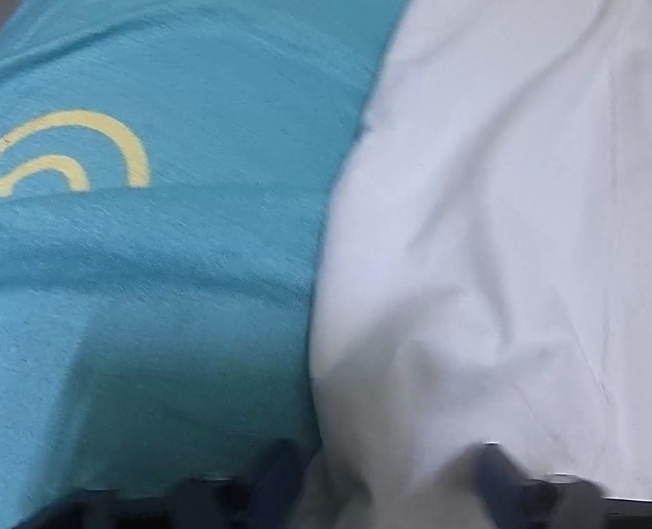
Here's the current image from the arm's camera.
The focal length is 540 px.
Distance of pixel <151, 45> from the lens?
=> Roughly 199 mm.
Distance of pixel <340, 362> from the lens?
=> Roughly 158 mm.
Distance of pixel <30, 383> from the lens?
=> Roughly 151 mm.
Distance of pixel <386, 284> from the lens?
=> Roughly 168 mm.
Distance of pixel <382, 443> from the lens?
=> Roughly 145 mm.
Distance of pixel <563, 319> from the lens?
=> Roughly 172 mm.
